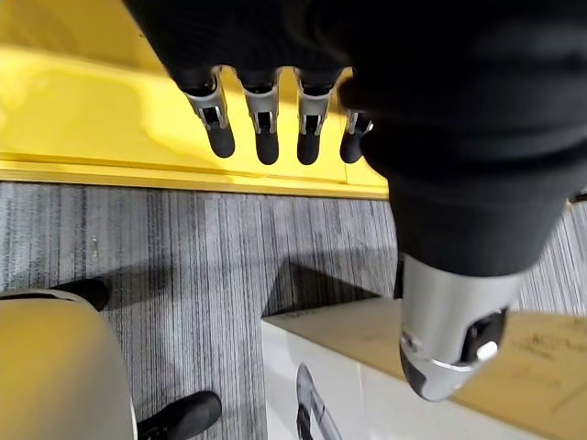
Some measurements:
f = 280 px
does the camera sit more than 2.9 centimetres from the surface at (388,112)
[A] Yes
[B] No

A

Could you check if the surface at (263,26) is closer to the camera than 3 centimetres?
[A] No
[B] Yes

A

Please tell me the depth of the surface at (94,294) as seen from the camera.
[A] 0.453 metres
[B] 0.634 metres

A

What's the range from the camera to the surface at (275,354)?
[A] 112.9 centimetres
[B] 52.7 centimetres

B

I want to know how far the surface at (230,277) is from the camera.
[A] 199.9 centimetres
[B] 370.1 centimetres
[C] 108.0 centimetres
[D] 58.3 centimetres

D

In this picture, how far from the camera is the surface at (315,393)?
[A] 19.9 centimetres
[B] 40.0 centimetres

B

